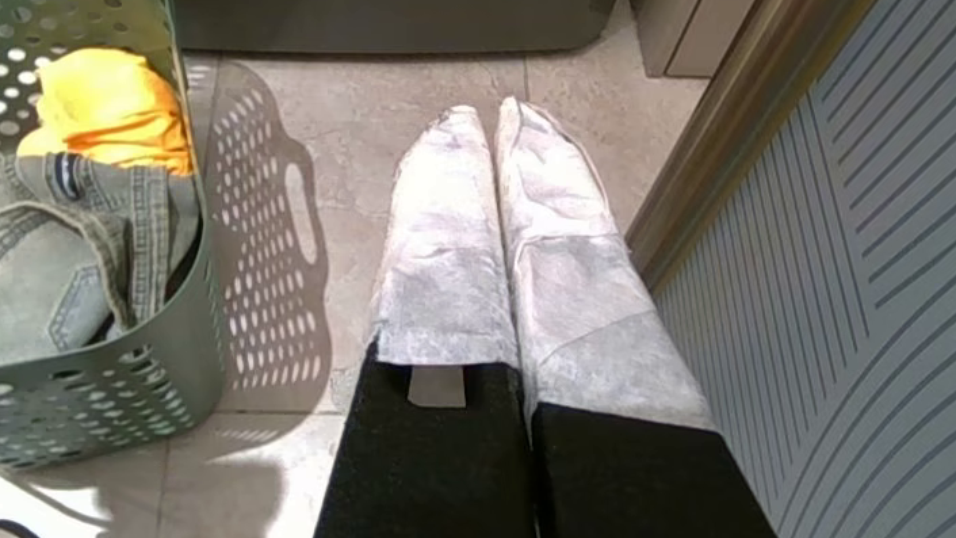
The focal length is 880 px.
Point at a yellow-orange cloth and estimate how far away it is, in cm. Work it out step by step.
Position in the image: (110, 114)
Endpoints: (40, 98), (181, 116)
Apparent span = sqrt((181 - 40)**2 + (116 - 98)**2) = 142 px
True span ~ 12.4 cm
Depth = focal length * true span / apparent span = 880 * 12.4 / 142 = 76.8 cm
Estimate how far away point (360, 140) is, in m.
0.904
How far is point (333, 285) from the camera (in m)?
0.821
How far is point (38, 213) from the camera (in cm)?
67.8
